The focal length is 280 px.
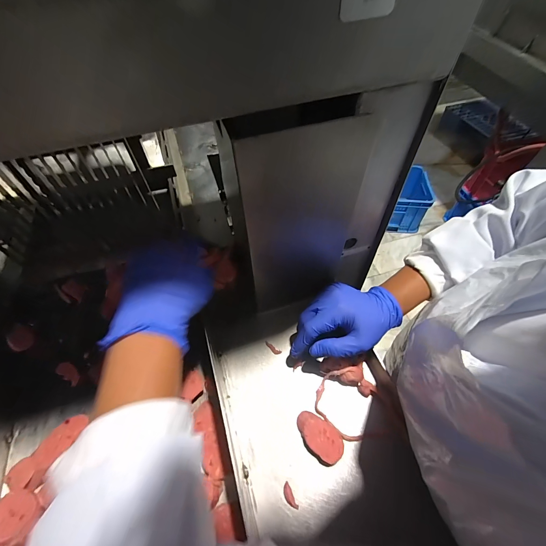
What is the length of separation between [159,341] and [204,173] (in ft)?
1.493

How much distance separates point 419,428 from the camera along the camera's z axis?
0.249 m

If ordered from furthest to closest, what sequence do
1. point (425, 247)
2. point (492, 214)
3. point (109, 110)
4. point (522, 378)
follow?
1. point (425, 247)
2. point (492, 214)
3. point (522, 378)
4. point (109, 110)

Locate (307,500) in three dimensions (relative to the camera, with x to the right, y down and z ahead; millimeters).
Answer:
(36, 236, 293)

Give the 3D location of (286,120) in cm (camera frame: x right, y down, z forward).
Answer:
(0.9, -10.7, 20.0)

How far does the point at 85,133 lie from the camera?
171 mm

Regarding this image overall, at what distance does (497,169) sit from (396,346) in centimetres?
140.2

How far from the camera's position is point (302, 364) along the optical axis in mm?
373

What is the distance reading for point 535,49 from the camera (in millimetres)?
1158

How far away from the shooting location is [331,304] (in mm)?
329

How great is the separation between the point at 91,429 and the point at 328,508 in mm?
248

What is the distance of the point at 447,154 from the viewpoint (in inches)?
83.59

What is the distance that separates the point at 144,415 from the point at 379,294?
0.293 meters

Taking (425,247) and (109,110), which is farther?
(425,247)

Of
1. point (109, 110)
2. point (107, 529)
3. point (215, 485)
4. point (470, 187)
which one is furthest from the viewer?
point (470, 187)

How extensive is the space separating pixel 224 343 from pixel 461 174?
2.356 meters

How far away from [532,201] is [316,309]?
0.266 metres

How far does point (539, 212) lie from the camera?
0.302 meters

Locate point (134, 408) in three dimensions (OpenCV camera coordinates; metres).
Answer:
(-0.088, 0.086, 0.180)

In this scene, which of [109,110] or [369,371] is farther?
[369,371]

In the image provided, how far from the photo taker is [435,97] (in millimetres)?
234

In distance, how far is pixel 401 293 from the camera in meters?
0.373

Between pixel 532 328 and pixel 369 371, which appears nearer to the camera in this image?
pixel 532 328
